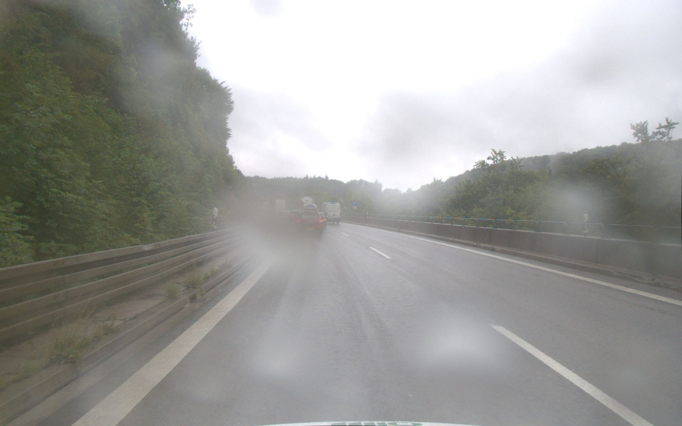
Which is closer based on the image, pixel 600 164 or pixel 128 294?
pixel 128 294

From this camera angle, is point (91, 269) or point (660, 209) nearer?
point (91, 269)

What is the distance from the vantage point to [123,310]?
8004mm

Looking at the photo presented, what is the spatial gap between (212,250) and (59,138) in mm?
6634

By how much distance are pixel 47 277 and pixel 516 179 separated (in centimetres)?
4784

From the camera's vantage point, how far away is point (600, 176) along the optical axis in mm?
35327

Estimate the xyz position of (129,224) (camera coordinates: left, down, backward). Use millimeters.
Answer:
(4707, 305, -12435)

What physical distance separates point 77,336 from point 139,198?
10.0 metres

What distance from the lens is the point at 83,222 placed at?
8.96 meters

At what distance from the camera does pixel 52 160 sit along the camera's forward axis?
871cm

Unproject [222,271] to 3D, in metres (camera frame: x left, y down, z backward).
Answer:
(2.99, 1.42, -13.78)

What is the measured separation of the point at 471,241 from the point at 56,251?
21.5m

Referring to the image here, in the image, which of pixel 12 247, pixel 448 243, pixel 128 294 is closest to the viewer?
pixel 12 247

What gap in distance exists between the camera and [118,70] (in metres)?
23.9

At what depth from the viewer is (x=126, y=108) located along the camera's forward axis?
77.5 ft

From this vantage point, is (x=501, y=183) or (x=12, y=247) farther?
(x=501, y=183)

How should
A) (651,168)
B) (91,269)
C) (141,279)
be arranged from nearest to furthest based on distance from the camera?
(91,269)
(141,279)
(651,168)

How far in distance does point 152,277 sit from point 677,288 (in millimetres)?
10386

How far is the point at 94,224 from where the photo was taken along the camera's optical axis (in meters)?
9.16

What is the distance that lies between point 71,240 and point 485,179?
47.4 meters

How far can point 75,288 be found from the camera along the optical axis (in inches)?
289

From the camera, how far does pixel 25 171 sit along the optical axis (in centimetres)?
860

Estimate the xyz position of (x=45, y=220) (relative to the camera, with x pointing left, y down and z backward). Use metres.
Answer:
(4.54, 0.16, -8.66)
